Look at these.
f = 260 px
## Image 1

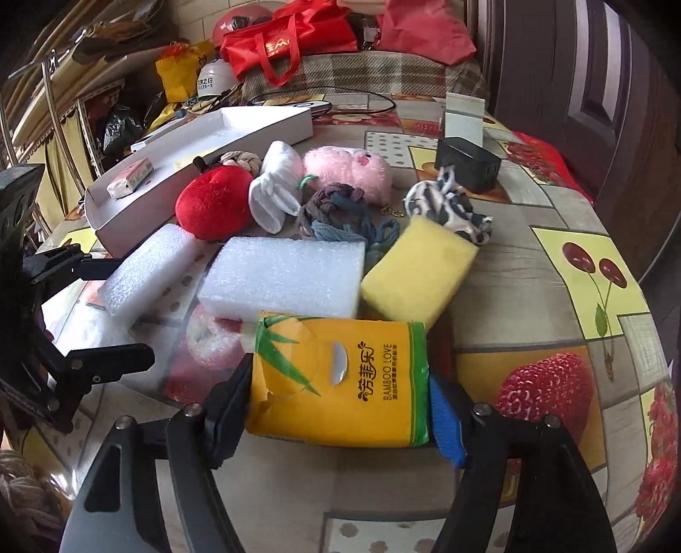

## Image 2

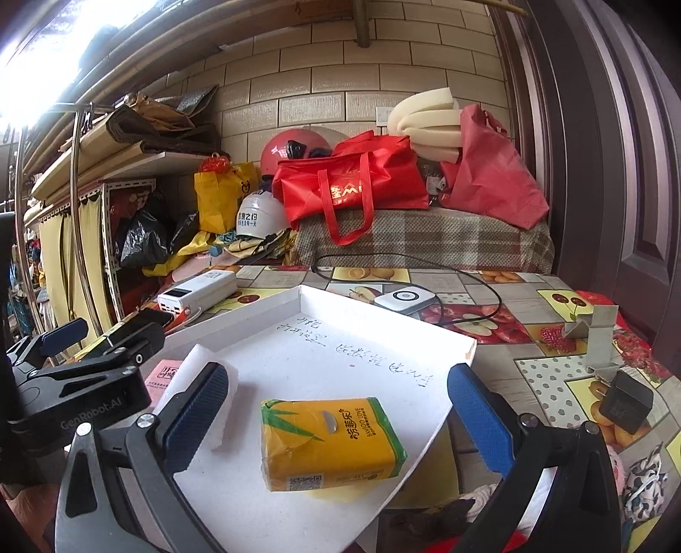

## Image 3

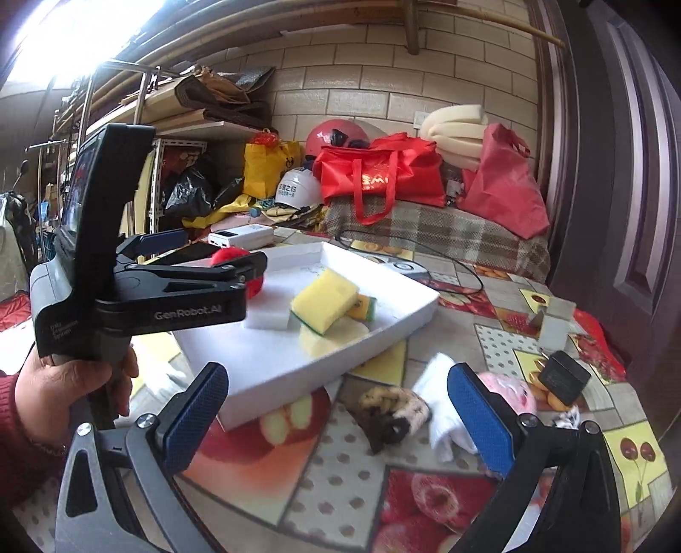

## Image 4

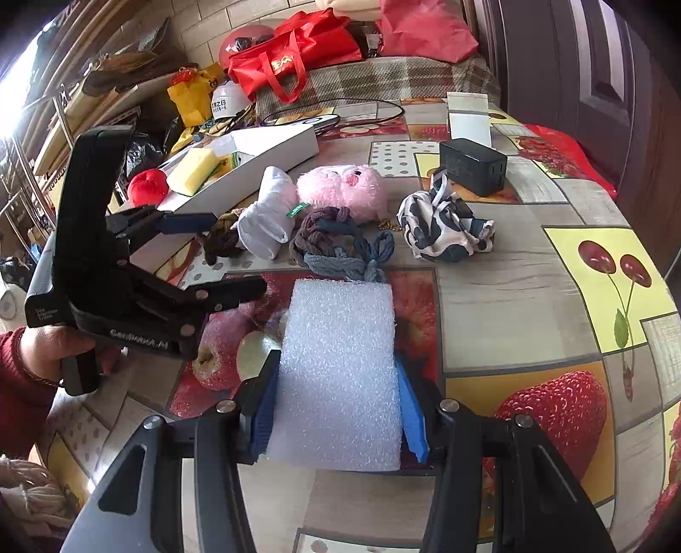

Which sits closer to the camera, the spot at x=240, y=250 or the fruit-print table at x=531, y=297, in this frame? the fruit-print table at x=531, y=297
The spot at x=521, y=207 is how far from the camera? 7.2 inches
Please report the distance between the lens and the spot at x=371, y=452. 3.3 inches
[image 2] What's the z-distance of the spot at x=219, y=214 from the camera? 30.7 inches
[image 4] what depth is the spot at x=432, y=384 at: 3.4 inches
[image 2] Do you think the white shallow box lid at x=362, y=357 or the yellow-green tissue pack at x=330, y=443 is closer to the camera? the yellow-green tissue pack
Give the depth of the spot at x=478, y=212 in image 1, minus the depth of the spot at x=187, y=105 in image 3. -15.1 inches
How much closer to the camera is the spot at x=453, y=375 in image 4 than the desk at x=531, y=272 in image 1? 1.5 inches
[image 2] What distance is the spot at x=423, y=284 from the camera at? 18.5 inches
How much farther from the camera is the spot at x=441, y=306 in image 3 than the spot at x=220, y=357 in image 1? 10.5 inches
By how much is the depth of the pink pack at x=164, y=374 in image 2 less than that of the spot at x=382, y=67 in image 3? 25.0 inches
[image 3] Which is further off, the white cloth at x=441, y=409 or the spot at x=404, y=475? the white cloth at x=441, y=409
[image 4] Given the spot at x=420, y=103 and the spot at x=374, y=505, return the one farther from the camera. the spot at x=420, y=103
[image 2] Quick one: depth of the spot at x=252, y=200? 30.7 inches
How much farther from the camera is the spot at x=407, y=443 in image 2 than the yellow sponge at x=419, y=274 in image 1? 1.8 inches
